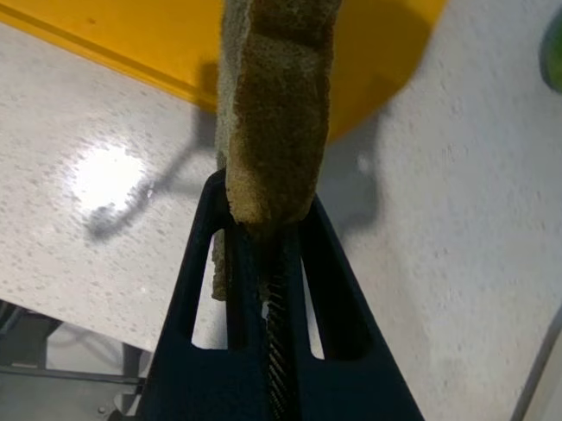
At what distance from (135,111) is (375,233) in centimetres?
20.5

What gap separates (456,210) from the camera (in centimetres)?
45.4

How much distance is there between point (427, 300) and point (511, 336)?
0.266 feet

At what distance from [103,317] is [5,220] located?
10.5 centimetres

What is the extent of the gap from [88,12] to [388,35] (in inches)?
8.19

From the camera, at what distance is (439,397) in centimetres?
48.4

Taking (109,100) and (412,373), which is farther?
(412,373)

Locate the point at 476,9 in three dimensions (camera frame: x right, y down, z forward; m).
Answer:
(0.140, -0.146, 0.427)

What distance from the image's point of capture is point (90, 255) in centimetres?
40.6

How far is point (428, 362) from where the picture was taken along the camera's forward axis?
18.71 inches

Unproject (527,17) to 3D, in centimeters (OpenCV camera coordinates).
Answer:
(17.8, -14.1, 43.6)

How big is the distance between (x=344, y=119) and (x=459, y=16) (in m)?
0.115

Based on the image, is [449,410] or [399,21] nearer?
[399,21]

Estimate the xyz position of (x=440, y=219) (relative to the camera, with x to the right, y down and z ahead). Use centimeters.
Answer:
(12.1, 0.7, 45.3)

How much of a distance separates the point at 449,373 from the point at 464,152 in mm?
182

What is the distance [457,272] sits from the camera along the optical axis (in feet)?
1.525

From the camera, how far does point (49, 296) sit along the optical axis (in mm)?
406

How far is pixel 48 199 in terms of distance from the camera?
1.286ft

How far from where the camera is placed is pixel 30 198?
389 millimetres

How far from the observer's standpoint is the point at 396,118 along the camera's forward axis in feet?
1.414
